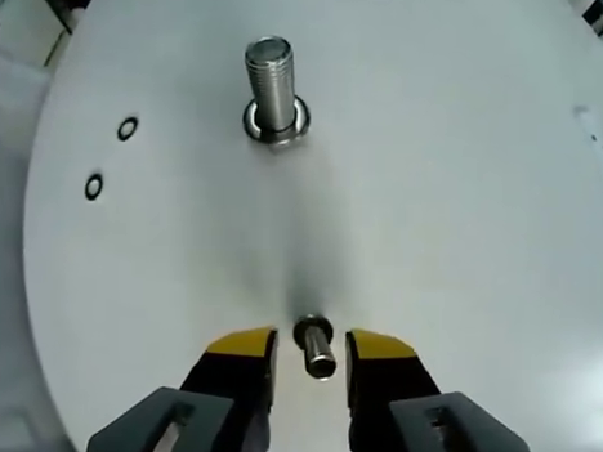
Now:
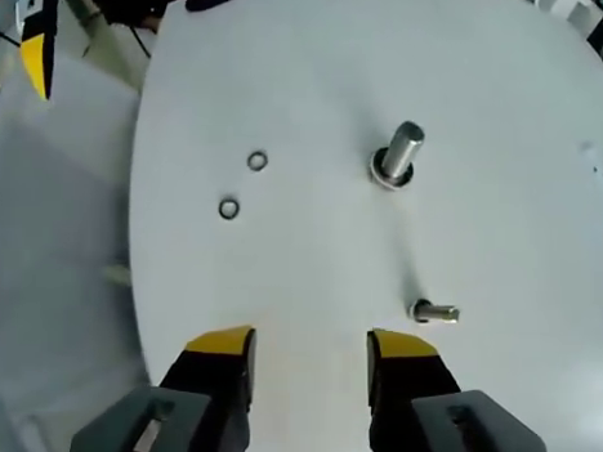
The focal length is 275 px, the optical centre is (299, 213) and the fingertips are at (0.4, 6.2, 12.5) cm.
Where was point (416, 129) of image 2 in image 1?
[277, 46]
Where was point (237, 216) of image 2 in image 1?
[101, 195]
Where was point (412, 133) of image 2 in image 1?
[268, 51]
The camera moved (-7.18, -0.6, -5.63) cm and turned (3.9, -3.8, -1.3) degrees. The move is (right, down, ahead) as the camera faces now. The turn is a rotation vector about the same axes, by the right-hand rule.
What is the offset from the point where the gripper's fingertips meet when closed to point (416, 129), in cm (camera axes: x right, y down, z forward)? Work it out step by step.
Match in image 1: (277, 46)
Lens distortion: too large to triangulate
Depth ~ 15.4 cm
Right of the camera ~ 7.3 cm
Down from the camera ~ -5.2 cm
From the fingertips = (right, down, depth) - fingertips = (7.3, -5.2, 15.4) - (0.4, 6.2, 12.5) = (6.9, -11.4, 2.9) cm
Would closing now pinch that exact spot? no
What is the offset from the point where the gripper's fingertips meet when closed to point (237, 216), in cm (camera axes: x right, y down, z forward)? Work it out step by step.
Match in image 1: (101, 195)
Lens distortion: too large to triangulate
Depth ~ 21.2 cm
Right of the camera = (x - centre x) * depth / focal length = (237 - 299) * 21.2 / 275 = -4.8 cm
Down from the camera = (y - centre y) * depth / focal length = (216 - 213) * 21.2 / 275 = 0.2 cm
From the fingertips = (right, down, depth) - fingertips = (-4.8, 0.2, 21.2) - (0.4, 6.2, 12.5) = (-5.2, -6.0, 8.7) cm
Would closing now pinch that exact spot? no
